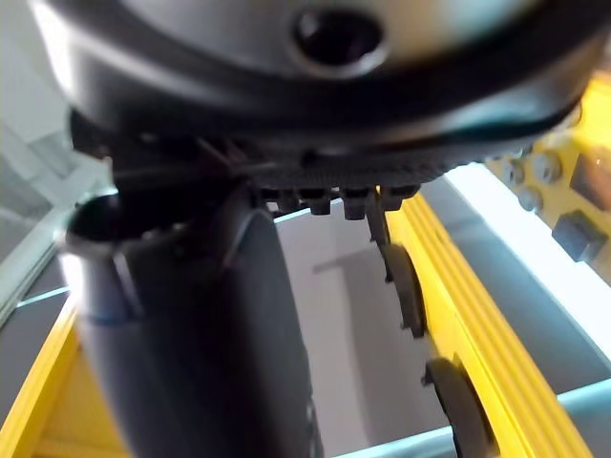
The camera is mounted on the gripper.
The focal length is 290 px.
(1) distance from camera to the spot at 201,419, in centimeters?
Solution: I'd estimate 5.7 centimeters.
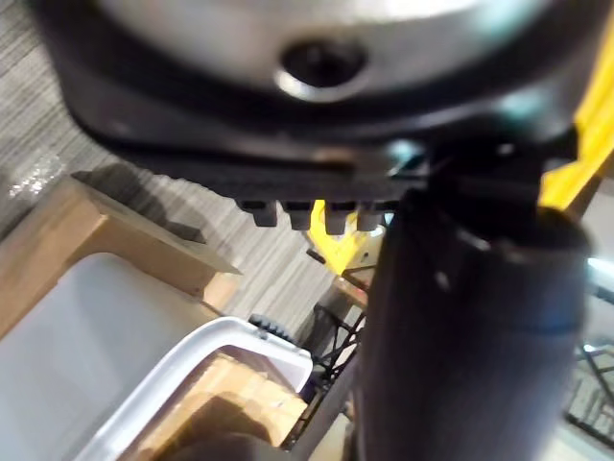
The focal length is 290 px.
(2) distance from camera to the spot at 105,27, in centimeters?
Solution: I'd estimate 3.9 centimeters.
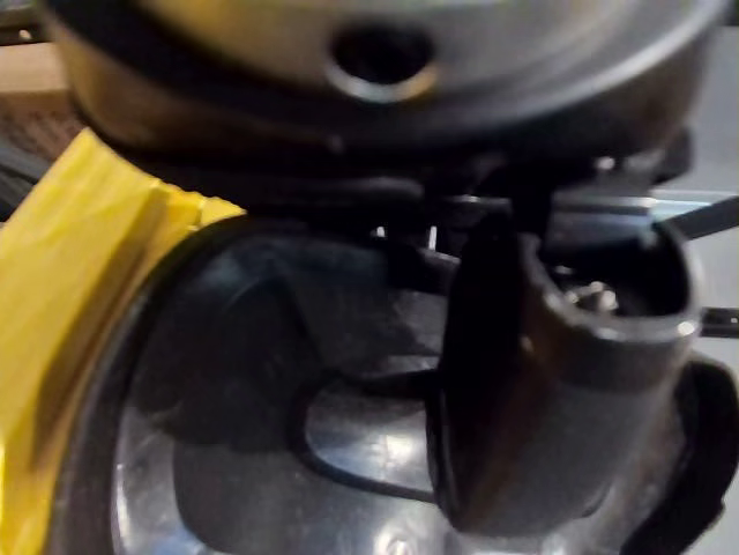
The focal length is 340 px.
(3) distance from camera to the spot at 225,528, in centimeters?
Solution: I'd estimate 9.4 centimeters.
